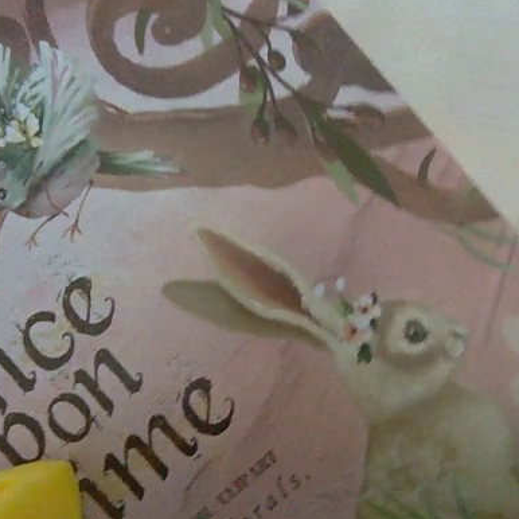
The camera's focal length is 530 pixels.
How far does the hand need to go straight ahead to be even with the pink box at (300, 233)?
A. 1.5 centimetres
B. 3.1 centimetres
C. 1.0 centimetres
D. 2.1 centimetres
B
